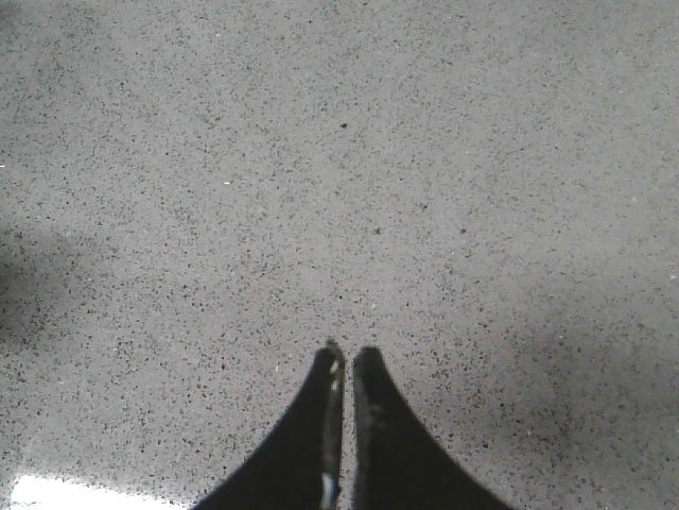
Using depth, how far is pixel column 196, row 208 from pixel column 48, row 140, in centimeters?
About 14.1 centimetres

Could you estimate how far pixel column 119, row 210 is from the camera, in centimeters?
About 39.0 centimetres

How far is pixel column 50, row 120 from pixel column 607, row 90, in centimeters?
About 43.9 centimetres

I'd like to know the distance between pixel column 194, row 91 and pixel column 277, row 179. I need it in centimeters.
About 10.9 centimetres

